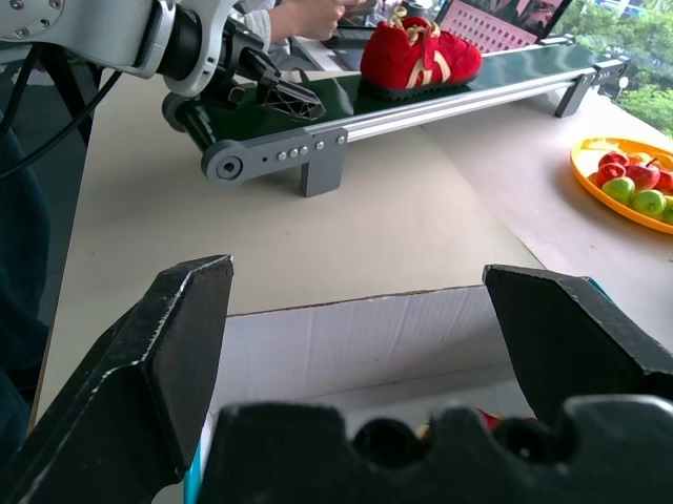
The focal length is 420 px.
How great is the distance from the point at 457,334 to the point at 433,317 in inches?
1.15

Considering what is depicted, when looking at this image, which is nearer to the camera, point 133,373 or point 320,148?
point 133,373

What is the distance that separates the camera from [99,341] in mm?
61

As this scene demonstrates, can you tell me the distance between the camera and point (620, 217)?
0.466m

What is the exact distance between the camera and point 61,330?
0.878 ft

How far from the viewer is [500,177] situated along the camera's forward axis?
0.490 m

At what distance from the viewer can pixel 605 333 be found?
63 mm

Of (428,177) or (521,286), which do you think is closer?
(521,286)

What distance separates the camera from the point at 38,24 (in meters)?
0.220

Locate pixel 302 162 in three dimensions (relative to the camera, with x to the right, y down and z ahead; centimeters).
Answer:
(-2.7, -7.9, 37.3)

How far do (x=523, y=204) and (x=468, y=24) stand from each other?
457mm

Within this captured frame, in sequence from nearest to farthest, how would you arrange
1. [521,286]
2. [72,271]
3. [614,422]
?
[614,422], [521,286], [72,271]

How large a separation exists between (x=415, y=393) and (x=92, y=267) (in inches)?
9.90

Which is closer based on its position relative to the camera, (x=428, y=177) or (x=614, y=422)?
(x=614, y=422)

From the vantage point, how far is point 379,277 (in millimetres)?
343

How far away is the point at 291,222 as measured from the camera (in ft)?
1.229

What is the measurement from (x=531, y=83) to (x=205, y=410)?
60.3 centimetres

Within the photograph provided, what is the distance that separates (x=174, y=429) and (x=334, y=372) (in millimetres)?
201

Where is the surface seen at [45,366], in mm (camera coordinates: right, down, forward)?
(-176, 71, 251)

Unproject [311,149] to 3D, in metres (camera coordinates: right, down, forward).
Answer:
(-0.019, -0.091, 0.373)

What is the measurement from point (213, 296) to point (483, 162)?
0.489 metres

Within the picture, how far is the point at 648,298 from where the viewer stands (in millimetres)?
376

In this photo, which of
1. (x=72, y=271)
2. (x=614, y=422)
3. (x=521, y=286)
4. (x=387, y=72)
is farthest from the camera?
(x=387, y=72)
